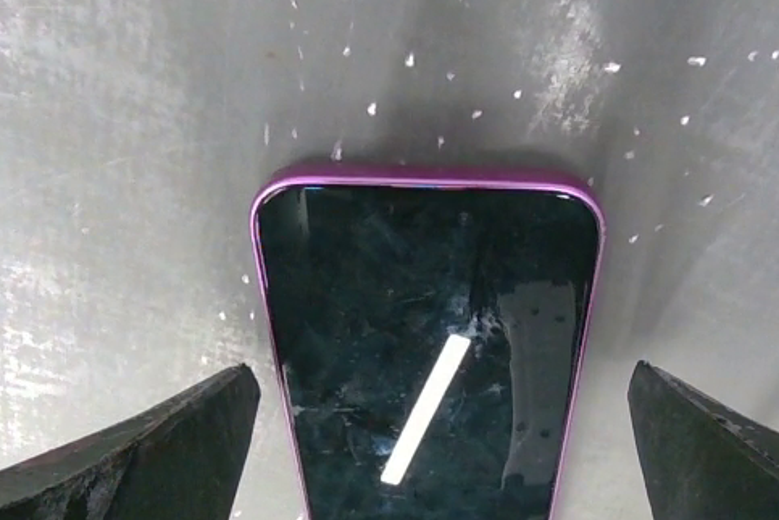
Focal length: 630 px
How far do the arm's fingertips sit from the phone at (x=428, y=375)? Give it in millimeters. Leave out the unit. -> 3
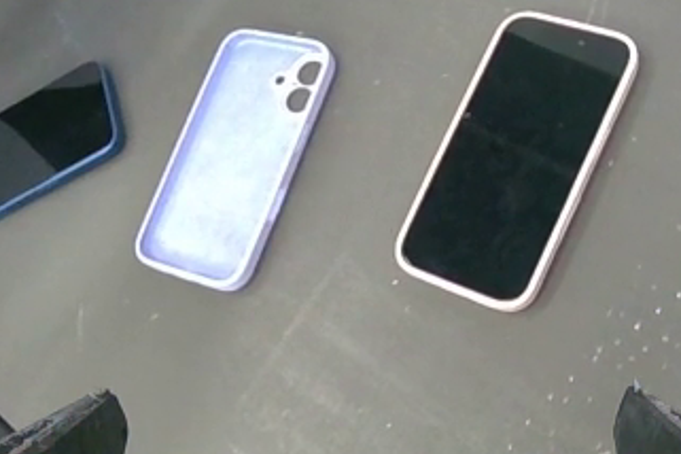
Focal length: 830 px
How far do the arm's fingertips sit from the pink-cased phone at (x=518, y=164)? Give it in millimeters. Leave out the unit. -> 287
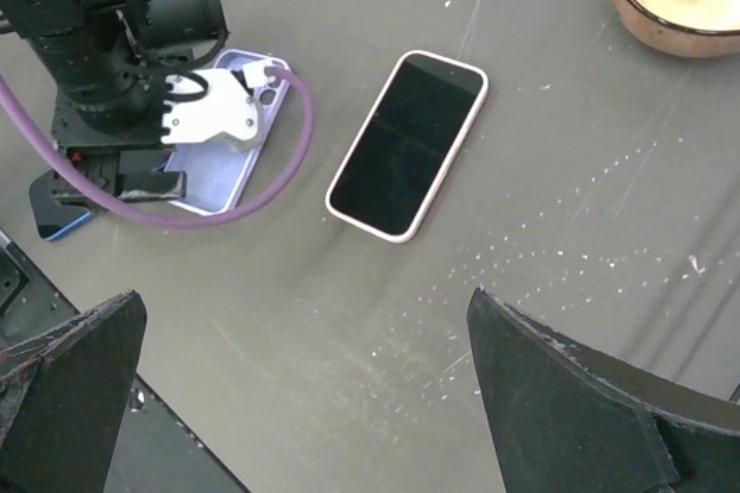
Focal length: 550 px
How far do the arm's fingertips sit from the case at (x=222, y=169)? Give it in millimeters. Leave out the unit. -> 340
